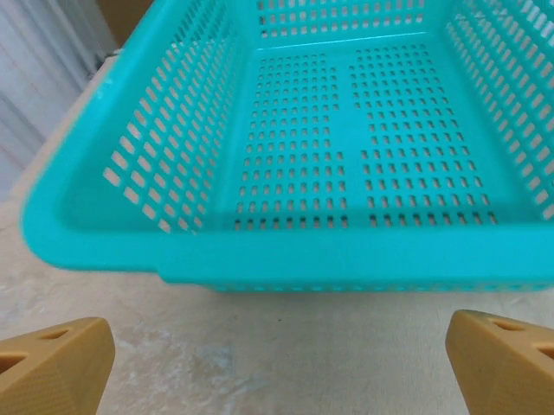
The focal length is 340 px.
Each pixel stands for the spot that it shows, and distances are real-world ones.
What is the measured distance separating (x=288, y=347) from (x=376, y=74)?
25.3 cm

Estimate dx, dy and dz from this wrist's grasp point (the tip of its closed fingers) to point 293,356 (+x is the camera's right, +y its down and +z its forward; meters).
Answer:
(0.010, 0.045, 0.083)

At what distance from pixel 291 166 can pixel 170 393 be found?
0.166 meters

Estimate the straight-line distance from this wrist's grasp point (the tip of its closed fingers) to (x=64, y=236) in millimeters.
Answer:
75

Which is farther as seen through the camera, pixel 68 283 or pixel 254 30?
pixel 254 30

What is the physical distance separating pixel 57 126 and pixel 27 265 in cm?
25.6

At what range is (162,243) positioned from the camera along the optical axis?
0.332 feet

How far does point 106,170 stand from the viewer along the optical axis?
0.155 m

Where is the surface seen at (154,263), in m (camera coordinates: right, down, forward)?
(-0.035, 0.017, 0.099)

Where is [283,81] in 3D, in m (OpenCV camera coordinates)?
(0.010, -0.120, 0.328)

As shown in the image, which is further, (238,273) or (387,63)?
(387,63)

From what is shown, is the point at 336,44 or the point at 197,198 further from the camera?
the point at 336,44

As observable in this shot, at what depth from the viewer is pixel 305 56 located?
35.3cm

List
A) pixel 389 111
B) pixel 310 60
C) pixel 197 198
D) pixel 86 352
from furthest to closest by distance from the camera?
pixel 310 60, pixel 389 111, pixel 197 198, pixel 86 352

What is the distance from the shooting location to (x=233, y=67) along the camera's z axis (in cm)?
31.7

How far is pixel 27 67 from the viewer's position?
386mm

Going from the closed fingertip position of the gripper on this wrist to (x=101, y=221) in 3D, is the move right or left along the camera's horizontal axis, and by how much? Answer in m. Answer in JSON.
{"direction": "left", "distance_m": 0.071}

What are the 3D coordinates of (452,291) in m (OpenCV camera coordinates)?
(0.098, 0.048, 0.184)

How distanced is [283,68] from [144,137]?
20.9cm

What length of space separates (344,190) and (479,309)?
0.107m

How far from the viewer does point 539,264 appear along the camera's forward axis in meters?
0.083

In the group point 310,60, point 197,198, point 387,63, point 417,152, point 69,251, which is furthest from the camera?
point 310,60

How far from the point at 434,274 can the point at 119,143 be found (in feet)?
0.476

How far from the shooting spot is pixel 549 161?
188 mm

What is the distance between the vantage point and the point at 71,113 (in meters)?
0.405

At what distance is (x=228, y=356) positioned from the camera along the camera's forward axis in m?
0.182

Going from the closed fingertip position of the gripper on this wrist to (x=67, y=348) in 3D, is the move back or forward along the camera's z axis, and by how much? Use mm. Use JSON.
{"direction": "back", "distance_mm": 17}
